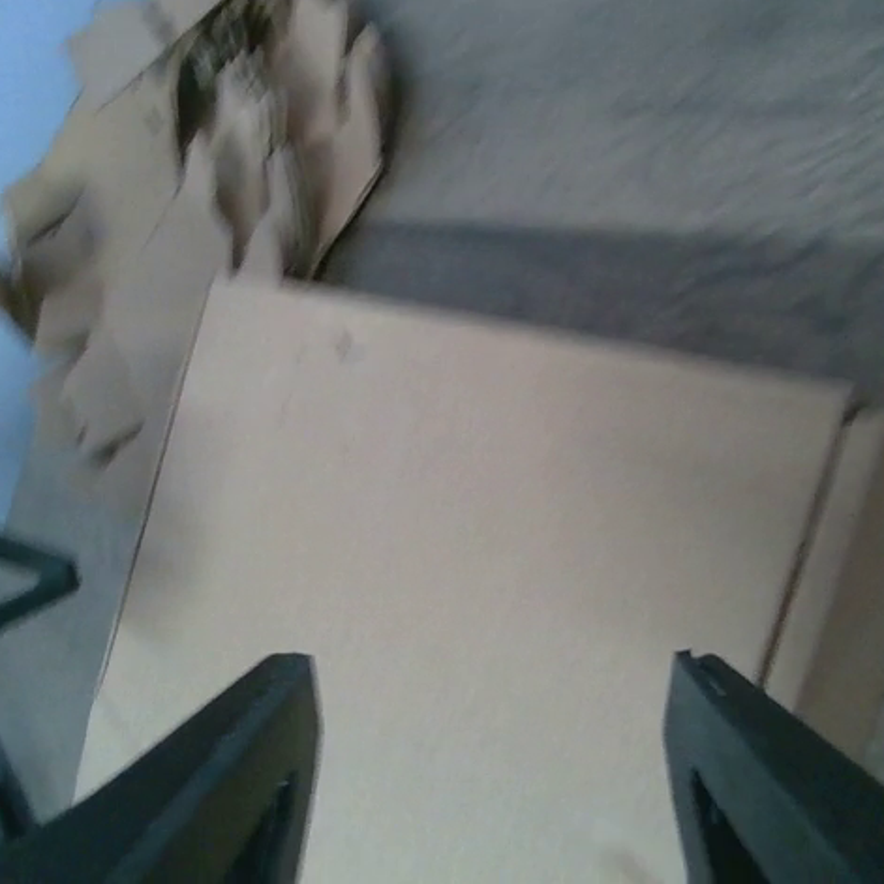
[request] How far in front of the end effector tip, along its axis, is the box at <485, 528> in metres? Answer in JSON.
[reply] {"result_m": 0.072}
